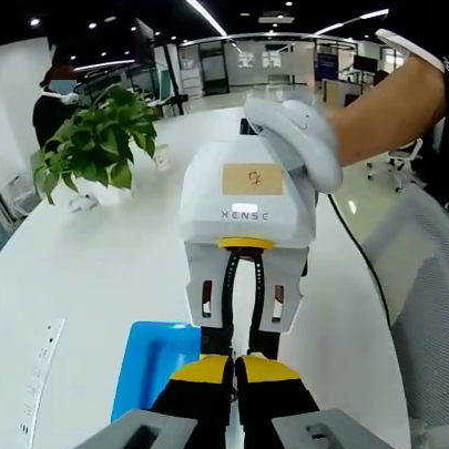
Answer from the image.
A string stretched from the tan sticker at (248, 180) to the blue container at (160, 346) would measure 30 centimeters.
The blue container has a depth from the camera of 31 centimeters.
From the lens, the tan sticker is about 9 centimeters away.
